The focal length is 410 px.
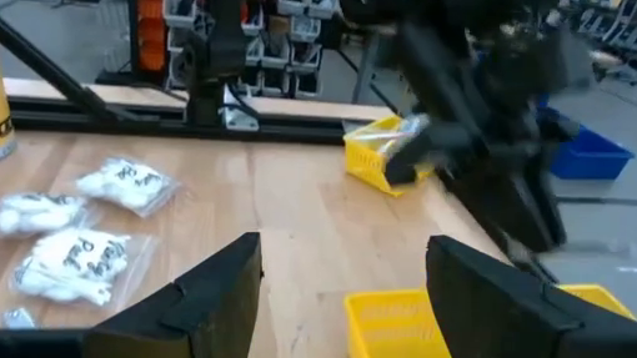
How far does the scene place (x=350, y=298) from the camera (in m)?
0.33

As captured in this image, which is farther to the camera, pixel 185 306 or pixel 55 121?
pixel 55 121

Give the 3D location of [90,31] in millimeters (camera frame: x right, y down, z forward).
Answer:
(-1983, -1279, 3394)

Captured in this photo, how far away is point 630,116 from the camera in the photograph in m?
4.29

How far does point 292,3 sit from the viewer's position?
2049mm

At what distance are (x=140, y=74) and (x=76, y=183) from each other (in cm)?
236.5

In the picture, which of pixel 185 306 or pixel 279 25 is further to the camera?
pixel 279 25

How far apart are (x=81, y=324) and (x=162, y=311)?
0.33 meters

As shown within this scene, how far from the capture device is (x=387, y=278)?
43.7 centimetres

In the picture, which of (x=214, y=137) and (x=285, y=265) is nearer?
(x=285, y=265)

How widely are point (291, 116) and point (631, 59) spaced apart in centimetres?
632.7

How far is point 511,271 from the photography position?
0.265 feet

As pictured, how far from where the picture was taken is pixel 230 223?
46.4 cm

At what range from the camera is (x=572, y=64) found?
26.0 centimetres

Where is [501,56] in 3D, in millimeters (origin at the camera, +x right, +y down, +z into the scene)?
(126, -85, 283)

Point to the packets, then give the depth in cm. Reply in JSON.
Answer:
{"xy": [76, 258], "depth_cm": 34.9}

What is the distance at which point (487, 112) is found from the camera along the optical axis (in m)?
0.29

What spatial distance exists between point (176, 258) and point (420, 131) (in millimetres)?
278
